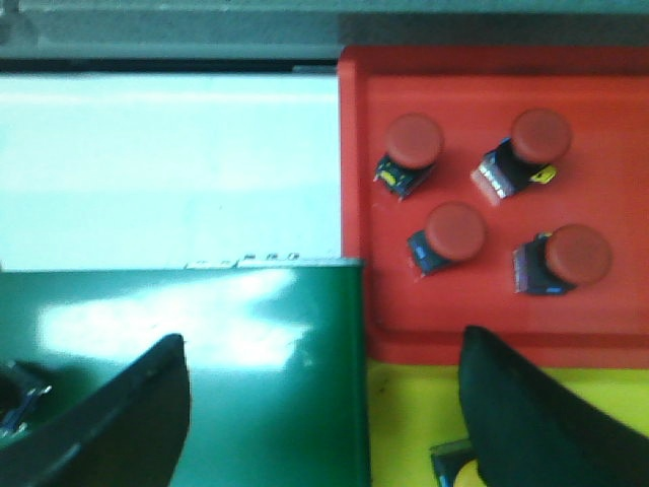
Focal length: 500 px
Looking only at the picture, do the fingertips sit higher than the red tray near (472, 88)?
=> no
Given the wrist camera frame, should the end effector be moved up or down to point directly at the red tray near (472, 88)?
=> up
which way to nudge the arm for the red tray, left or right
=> right
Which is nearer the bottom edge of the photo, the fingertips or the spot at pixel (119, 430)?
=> the spot at pixel (119, 430)
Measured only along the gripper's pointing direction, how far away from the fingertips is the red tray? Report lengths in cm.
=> 32.7
